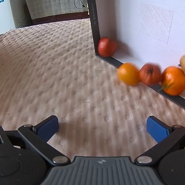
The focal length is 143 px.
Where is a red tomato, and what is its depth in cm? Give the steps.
Pixel: (150, 74)
Opposite edges: (148, 63), (151, 85)
Size in pixels = sqrt((151 - 148)**2 + (85 - 63)**2) = 22 px
True size ~ 3.0 cm
Distance = focal length * true size / size in pixels = 143 * 3.0 / 22 = 19.5 cm
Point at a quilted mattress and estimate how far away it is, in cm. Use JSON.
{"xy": [45, 78], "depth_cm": 22.0}
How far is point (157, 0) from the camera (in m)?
0.15
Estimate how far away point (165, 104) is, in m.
0.18
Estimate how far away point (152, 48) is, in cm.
20.4
